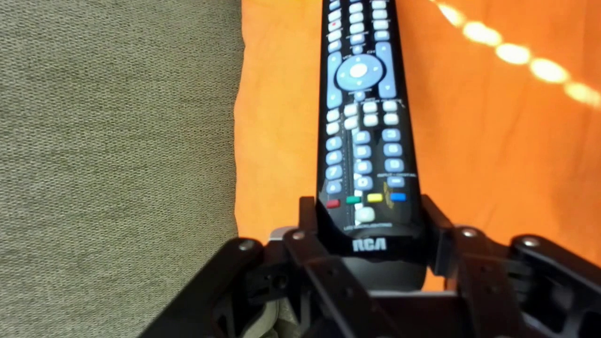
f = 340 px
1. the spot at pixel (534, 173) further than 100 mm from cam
yes
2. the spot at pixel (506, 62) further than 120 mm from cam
yes
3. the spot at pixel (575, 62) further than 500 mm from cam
no
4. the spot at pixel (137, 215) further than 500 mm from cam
no
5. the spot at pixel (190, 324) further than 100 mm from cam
no
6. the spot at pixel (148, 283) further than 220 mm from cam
yes
